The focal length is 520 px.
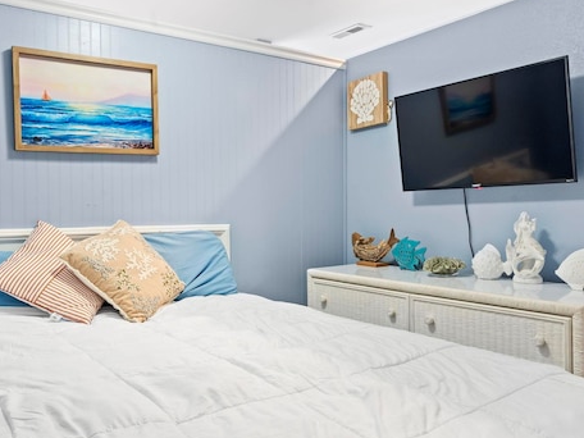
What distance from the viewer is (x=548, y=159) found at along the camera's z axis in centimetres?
252

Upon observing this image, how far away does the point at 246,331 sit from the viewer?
1.84 metres

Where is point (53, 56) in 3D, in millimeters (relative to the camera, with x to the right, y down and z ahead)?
(-1223, -830, 2572)

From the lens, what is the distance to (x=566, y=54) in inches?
102

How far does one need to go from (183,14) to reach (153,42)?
0.26 meters

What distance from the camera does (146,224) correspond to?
2.89m

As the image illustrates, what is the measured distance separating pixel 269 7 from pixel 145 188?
4.10 ft

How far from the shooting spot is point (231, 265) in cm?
322

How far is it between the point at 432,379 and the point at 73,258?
5.20 ft

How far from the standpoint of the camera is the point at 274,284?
3.42 metres

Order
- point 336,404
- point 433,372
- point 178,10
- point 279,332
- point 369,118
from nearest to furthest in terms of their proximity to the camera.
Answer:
1. point 336,404
2. point 433,372
3. point 279,332
4. point 178,10
5. point 369,118

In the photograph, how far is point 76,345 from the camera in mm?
1650

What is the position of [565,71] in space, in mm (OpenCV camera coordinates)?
(1220, -663, 2406)

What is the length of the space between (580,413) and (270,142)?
2.56 metres

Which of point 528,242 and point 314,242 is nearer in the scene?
point 528,242

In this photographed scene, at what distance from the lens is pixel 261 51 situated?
337 centimetres

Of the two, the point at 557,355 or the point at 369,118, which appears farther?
the point at 369,118

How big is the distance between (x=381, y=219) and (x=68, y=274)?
6.82 ft

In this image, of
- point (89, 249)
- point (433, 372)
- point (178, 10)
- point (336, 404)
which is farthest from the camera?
point (178, 10)

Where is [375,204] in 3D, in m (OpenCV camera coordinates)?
(0.57, -0.10, 3.59)

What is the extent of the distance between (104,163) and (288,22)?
1410 millimetres

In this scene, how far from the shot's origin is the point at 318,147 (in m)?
3.65

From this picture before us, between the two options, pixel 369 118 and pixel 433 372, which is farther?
pixel 369 118
